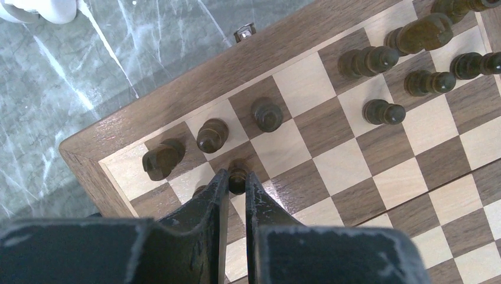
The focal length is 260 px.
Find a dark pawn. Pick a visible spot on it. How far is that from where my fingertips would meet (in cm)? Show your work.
Where the fingertips would meet: at (239, 173), depth ≈ 14.9 cm
Dark pawn: at (381, 112), depth ≈ 14.2 cm
Ahead = object depth − fingertip depth = 14.2 − 14.9 = -0.7 cm
Right of the fingertips ≈ 8.0 cm
Down from the fingertips ≈ -3.5 cm
Straight-line distance = √(ahead² + right² + down²) = √((-0.7)² + 8.0² + (-3.5)²) = 8.8 cm
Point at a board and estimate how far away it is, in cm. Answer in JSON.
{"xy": [352, 173], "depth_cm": 16.9}
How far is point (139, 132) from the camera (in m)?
0.16
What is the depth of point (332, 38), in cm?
15.2
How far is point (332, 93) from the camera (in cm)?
15.8
